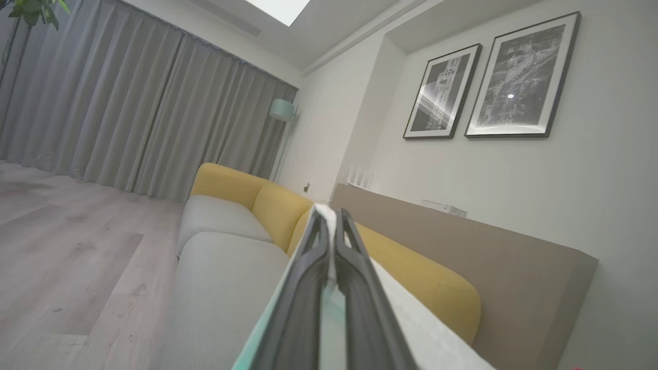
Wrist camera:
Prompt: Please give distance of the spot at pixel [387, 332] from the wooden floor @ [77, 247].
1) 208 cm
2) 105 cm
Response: 1) 208 cm

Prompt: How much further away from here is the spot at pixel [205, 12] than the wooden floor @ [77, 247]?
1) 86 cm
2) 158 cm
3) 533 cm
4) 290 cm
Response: 2) 158 cm

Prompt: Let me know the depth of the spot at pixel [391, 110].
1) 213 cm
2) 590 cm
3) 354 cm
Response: 1) 213 cm

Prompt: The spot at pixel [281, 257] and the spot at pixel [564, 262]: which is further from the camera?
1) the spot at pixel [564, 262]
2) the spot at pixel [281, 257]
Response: 2) the spot at pixel [281, 257]

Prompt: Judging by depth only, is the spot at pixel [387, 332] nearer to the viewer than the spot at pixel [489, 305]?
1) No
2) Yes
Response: 2) Yes

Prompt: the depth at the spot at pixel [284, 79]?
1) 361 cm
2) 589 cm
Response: 1) 361 cm

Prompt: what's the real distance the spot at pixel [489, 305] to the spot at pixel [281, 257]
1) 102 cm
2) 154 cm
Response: 1) 102 cm

